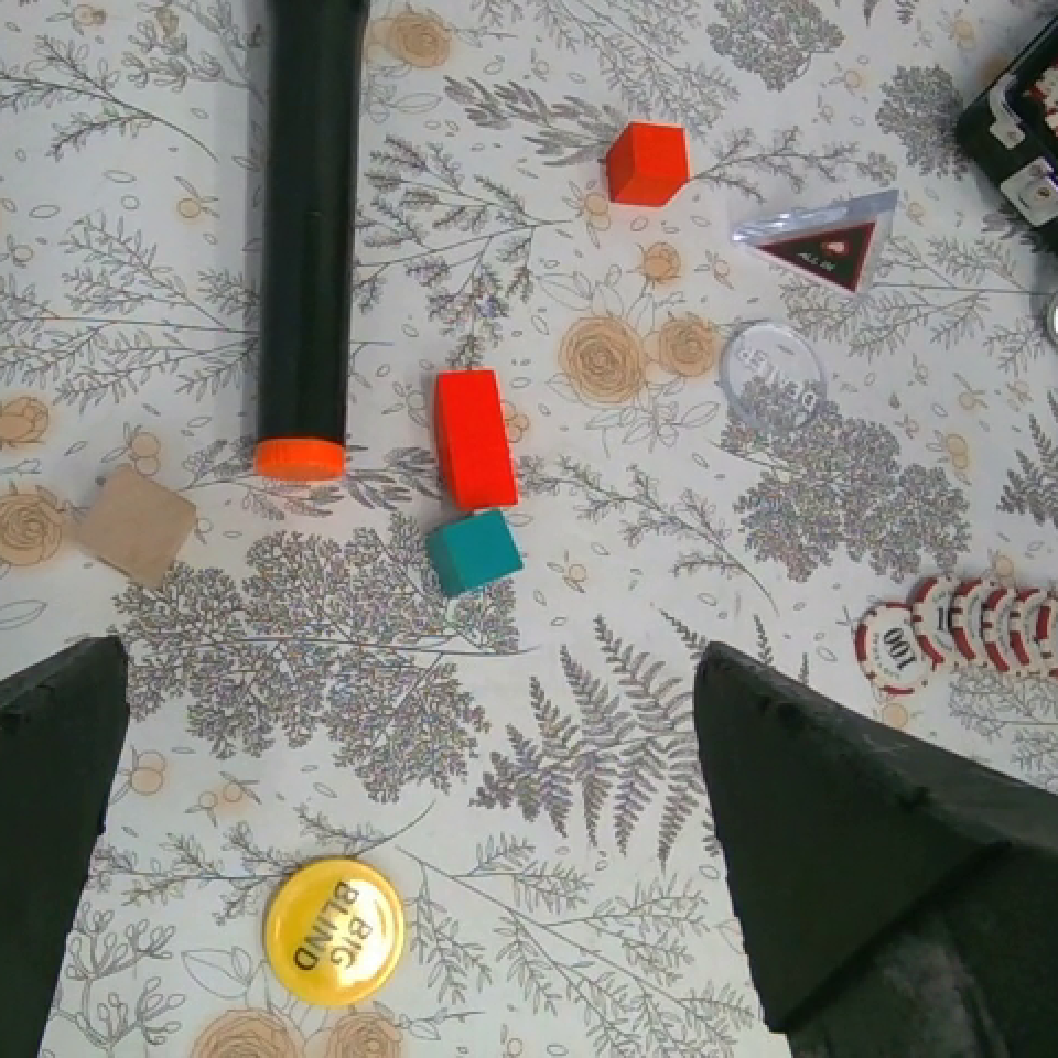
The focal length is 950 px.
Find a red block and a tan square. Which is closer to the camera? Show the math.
Red block: at (468, 406), depth ≈ 36.7 cm
Tan square: at (142, 519), depth ≈ 31.9 cm
Comparison: 31.9 < 36.7
Closer to the camera: tan square
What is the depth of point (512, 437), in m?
0.387
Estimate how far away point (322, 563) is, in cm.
36.0
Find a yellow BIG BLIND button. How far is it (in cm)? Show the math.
Position in the image: (338, 915)
Edges: (335, 860), (335, 1006)
Size in the image = 1006 - 860 = 146 px
Physical size ≈ 5.0 cm
Depth = focal length * physical size / size in the image = 950 * 5.0 / 146 = 32.5 cm
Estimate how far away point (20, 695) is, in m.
0.113
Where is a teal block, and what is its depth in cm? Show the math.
Position in the image: (472, 545)
Edges: (435, 567), (511, 537)
Size in the image = sqrt((511 - 435)^2 + (567 - 537)^2) = 82 px
Physical size ≈ 3.0 cm
Depth = focal length * physical size / size in the image = 950 * 3.0 / 82 = 34.8 cm
